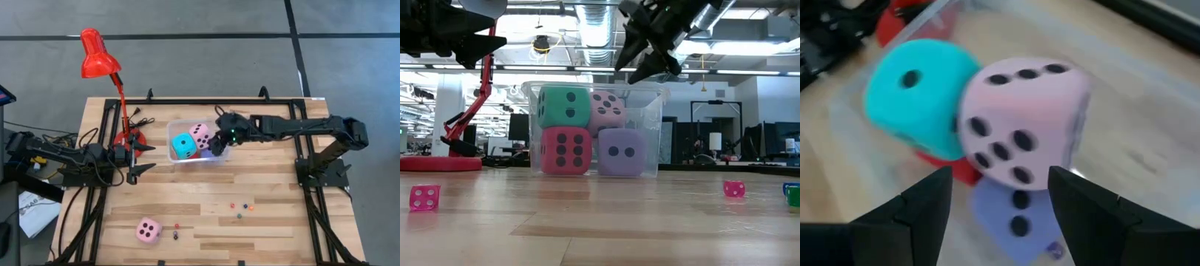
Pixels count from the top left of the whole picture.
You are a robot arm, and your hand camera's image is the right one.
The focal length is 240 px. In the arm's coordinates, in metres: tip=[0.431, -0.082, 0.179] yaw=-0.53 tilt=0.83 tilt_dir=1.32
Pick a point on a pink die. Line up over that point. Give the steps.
Pink die: pixel (1026, 122)
Going straight down, the gripper lands at: (1026, 206)
Error right in the picture ≈ 0.011 m
Error up in the picture ≈ 0.039 m
Picture right, in the arm's axes = (cos(yaw), sin(yaw)) = (cos(-0.53), sin(-0.53)) = (0.863, -0.506)
Picture up, in the arm's axes = (-sin(yaw), cos(yaw)) = (0.506, 0.863)
Move = error right × picture right + error up × picture up = 0.011 × (0.863, -0.506) + 0.039 × (0.506, 0.863) = (0.029, 0.028) m
Target = tip + move = (0.431, -0.082) + (0.029, 0.028) = (0.460, -0.054) m
Length of the move = √(0.029² + 0.028²) = 0.040 m
Lined up to begin with (within 0.02 m)? 0.040 ≥ 0.02, so no
